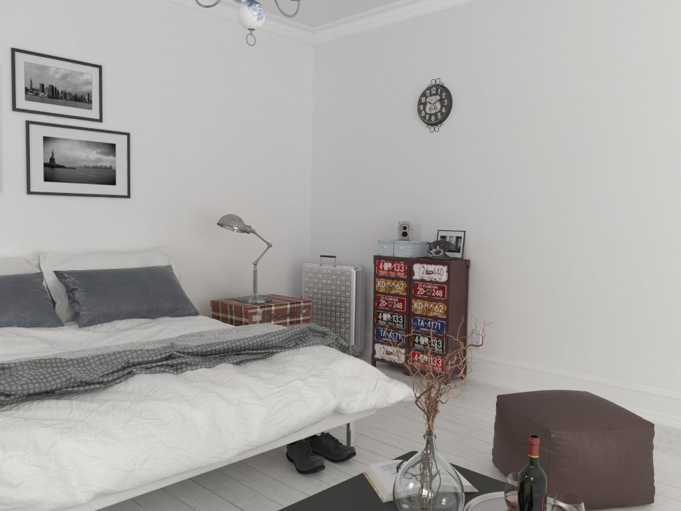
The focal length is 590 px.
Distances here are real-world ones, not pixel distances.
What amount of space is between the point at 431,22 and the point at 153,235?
2.79 meters

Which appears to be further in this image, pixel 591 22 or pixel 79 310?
pixel 591 22

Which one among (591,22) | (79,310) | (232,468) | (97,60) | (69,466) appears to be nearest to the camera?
(69,466)

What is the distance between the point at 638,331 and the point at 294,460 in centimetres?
233

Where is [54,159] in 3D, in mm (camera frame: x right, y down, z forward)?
(-1959, -659, 4045)

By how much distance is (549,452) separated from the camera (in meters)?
2.48

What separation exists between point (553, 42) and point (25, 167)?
3.67m

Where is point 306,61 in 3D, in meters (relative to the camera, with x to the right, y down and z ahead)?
(-0.32, -1.86, 5.65)

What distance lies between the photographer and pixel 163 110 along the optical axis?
4.61 metres

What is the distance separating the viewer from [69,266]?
12.8 ft

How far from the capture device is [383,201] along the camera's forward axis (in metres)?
5.15

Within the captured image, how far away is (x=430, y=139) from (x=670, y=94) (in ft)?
5.76

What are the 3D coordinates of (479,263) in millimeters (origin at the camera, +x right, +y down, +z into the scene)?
(1065, 64, 4508)

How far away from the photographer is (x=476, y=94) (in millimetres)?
4480

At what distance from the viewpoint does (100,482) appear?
196 cm

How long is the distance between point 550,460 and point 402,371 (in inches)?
92.3

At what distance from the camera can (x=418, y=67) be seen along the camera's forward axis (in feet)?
15.9

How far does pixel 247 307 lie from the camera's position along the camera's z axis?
4.46 metres

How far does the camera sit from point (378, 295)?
486 cm

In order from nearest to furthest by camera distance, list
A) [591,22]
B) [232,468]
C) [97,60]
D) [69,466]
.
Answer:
[69,466], [232,468], [591,22], [97,60]

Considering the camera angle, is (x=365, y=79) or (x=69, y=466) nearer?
(x=69, y=466)

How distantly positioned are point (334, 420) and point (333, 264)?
97.3 inches

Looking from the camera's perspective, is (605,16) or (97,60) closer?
(605,16)
